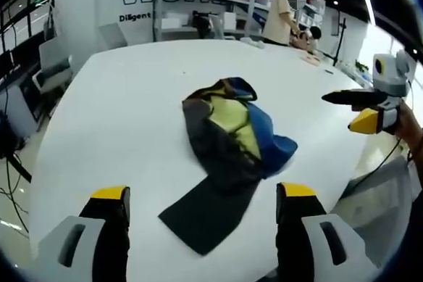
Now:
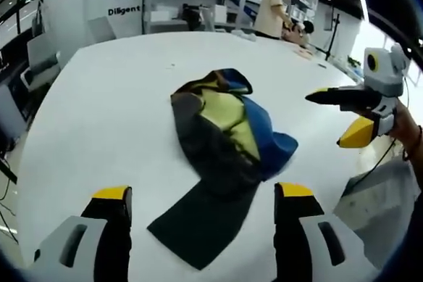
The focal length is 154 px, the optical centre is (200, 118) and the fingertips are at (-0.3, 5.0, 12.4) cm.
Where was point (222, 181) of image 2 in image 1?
[226, 178]
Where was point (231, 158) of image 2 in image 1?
[234, 157]
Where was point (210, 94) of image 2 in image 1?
[218, 100]
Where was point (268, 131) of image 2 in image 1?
[269, 134]
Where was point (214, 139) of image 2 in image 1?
[221, 141]
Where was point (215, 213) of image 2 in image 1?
[219, 205]
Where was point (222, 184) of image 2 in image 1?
[226, 180]
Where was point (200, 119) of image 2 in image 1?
[208, 122]
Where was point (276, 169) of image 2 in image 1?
[276, 168]
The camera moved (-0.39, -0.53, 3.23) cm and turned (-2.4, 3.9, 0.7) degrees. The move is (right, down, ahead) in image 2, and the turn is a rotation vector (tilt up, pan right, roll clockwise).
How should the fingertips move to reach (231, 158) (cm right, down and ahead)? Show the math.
Match in image 1: (234, 157)
Lens distortion: small
With the camera's turn undone = (234, 157) rotated by (2.4, -3.9, -0.7) degrees = (223, 149)
Shift in y = 149 − 158 = -9 px, too small to triangulate
Depth by eye ≈ 22.6 cm
Right of the camera ≈ 4.8 cm
Down from the camera ≈ 6.1 cm
From the fingertips = (right, down, depth) − fingertips = (4.8, 6.1, 22.6) − (-0.3, 5.0, 12.4) = (5.1, 1.1, 10.2) cm
Is that point where the fingertips would close? no
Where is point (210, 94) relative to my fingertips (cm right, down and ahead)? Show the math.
Match in image 1: (218, 100)
Lens distortion: small
With the camera's turn undone = (218, 100) rotated by (2.4, -3.9, -0.7) degrees = (207, 93)
Shift in x = 207 − 210 = -3 px, too small to triangulate
Depth by eye ≈ 31.3 cm
Right of the camera = (x − centre x) × depth / focal length = (210 − 200) × 31.3 / 154 = 2.0 cm
Down from the camera = (y − centre y) × depth / focal length = (94 − 118) × 31.3 / 154 = -4.9 cm
From the fingertips = (right, down, depth) − fingertips = (2.0, -4.9, 31.3) − (-0.3, 5.0, 12.4) = (2.3, -9.9, 18.9) cm
Is that point where the fingertips would close? no
